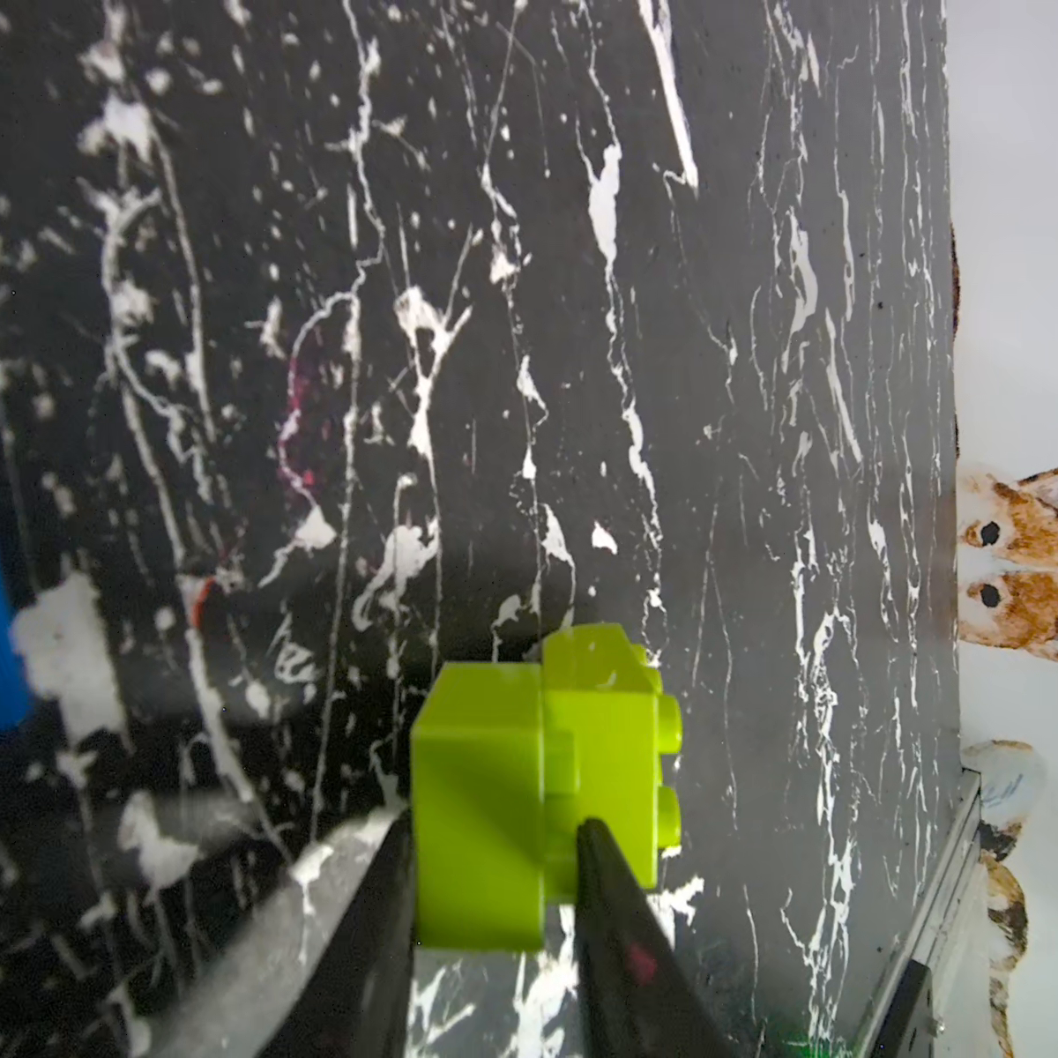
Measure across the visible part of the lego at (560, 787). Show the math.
True span ≈ 4.0 cm
Endpoints: (412, 794), (660, 783)
Apparent span = √((660 − 412)² + (794 − 783)²) = 248 px
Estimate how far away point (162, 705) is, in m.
0.08
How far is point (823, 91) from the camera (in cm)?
23.7
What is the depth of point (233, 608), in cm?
8.9
